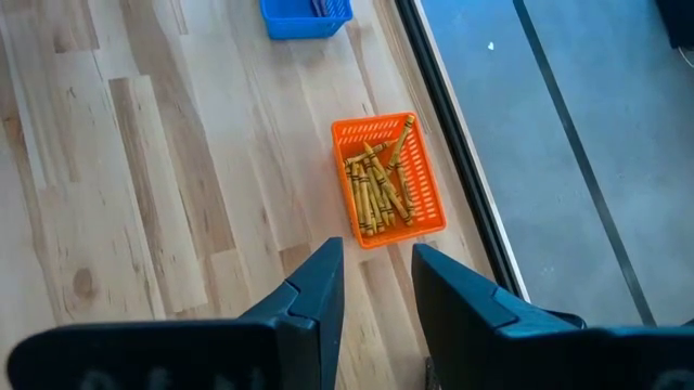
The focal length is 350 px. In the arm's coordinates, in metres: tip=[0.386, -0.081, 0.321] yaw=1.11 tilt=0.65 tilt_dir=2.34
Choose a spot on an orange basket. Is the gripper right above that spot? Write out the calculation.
Orange basket: at (380, 129)
Spot straight below the gripper: (291, 277)
Error right in the image ~ 0.098 m
Error up in the image ~ 0.184 m
Image right, in the arm's axes = (cos(yaw), sin(yaw)) = (cos(1.11), sin(1.11)) = (0.445, 0.896)
Image up, in the arm's axes = (-sin(yaw), cos(yaw)) = (-0.896, 0.445)
Move = error right * image right + error up * image up = 0.098 * (0.445, 0.896) + 0.184 * (-0.896, 0.445) = (-0.121, 0.170) m
New position = tip + move = (0.386, -0.081) + (-0.121, 0.170) = (0.265, 0.089) m
Distance to move = sqrt((-0.121)**2 + 0.170**2) = 0.209 m
Lined up (within 0.02 m)? 0.209 >= 0.02, so no
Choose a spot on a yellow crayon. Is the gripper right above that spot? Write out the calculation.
Yellow crayon: at (410, 117)
Spot straight below the gripper: (291, 277)
Error right in the image ~ 0.132 m
Error up in the image ~ 0.196 m
Image right, in the arm's axes = (cos(yaw), sin(yaw)) = (cos(1.11), sin(1.11)) = (0.445, 0.896)
Image up, in the arm's axes = (-sin(yaw), cos(yaw)) = (-0.896, 0.445)
Move = error right * image right + error up * image up = 0.132 * (0.445, 0.896) + 0.196 * (-0.896, 0.445) = (-0.117, 0.205) m
New position = tip + move = (0.386, -0.081) + (-0.117, 0.205) = (0.269, 0.124) m
Distance to move = sqrt((-0.117)**2 + 0.205**2) = 0.236 m
Lined up (within 0.02 m)? 0.236 >= 0.02, so no
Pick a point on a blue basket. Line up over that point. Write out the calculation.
Blue basket: at (293, 22)
Spot straight below the gripper: (291, 277)
Error right in the image ~ -0.018 m
Error up in the image ~ 0.311 m
Image right, in the arm's axes = (cos(yaw), sin(yaw)) = (cos(1.11), sin(1.11)) = (0.445, 0.896)
Image up, in the arm's axes = (-sin(yaw), cos(yaw)) = (-0.896, 0.445)
Move = error right * image right + error up * image up = -0.018 * (0.445, 0.896) + 0.311 * (-0.896, 0.445) = (-0.287, 0.122) m
New position = tip + move = (0.386, -0.081) + (-0.287, 0.122) = (0.099, 0.041) m
Distance to move = sqrt((-0.287)**2 + 0.122**2) = 0.312 m
Lined up before moving (within 0.02 m)? 0.312 >= 0.02, so no
